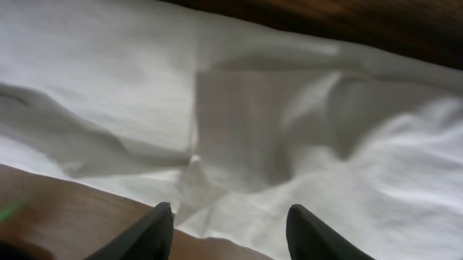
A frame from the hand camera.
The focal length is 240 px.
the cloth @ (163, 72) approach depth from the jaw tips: 6.5 centimeters.
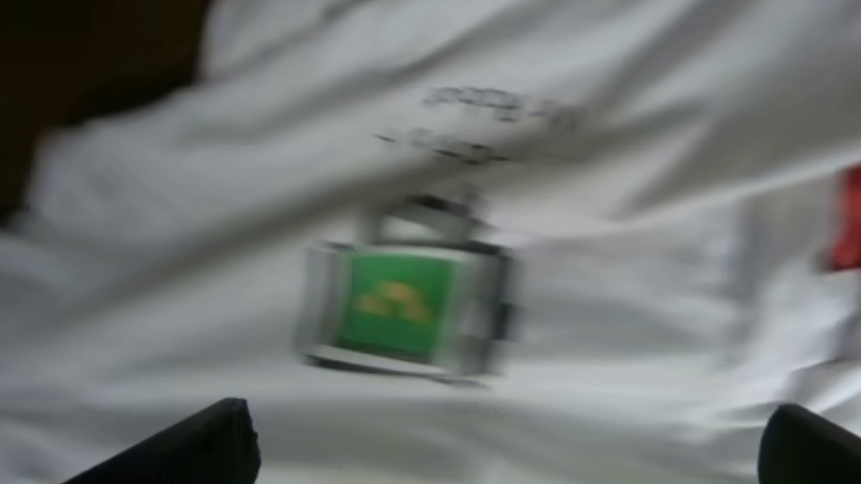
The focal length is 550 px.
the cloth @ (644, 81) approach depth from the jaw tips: 21.8 centimeters.
